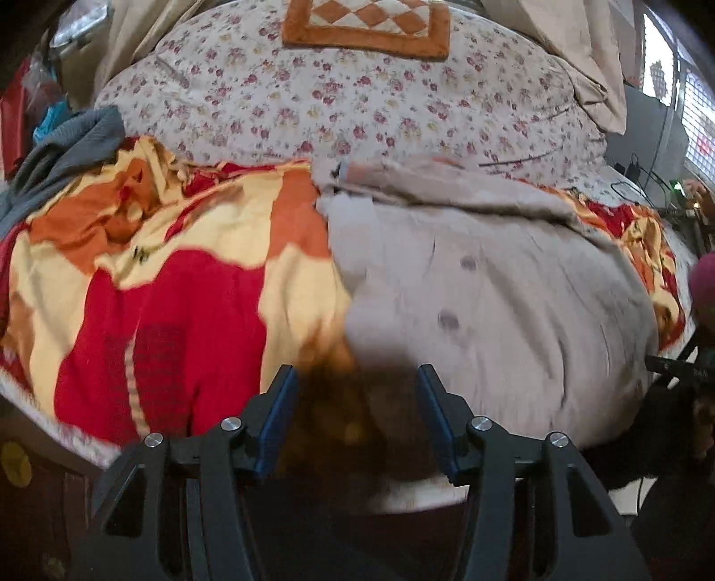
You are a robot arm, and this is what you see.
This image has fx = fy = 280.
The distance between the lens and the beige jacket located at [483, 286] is 8 in.
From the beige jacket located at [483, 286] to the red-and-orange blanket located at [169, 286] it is 10 in.
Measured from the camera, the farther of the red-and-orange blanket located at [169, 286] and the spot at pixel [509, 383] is the red-and-orange blanket located at [169, 286].
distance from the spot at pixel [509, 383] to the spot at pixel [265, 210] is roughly 12 in
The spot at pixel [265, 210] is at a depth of 12 in.
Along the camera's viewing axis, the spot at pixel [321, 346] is 7 in out.
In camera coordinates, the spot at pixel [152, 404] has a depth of 5 in.
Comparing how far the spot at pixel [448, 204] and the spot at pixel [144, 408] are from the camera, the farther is the spot at pixel [448, 204].
